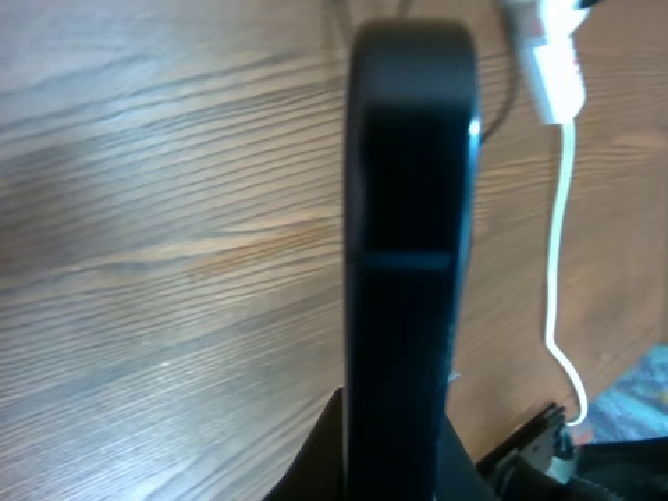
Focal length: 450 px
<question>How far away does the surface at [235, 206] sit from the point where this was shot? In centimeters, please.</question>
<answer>33.7cm.</answer>
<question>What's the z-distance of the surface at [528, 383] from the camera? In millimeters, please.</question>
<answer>607mm.</answer>
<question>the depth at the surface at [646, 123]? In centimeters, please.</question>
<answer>69.4cm.</answer>
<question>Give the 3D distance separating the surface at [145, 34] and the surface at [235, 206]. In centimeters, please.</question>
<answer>12.2cm.</answer>
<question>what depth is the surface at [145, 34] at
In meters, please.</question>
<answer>0.288m.</answer>
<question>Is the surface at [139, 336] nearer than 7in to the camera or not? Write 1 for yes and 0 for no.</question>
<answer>0</answer>
